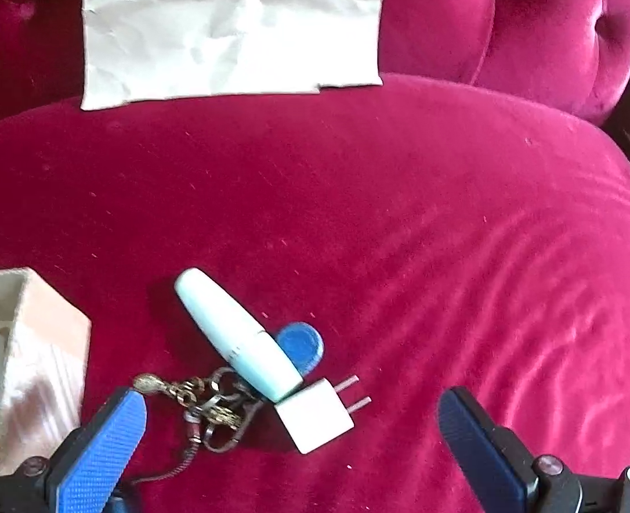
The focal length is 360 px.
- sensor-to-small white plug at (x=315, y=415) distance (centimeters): 16
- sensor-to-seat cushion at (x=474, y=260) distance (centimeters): 23
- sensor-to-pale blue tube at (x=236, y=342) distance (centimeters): 17
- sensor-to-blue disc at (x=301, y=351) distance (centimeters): 19
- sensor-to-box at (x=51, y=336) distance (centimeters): 15
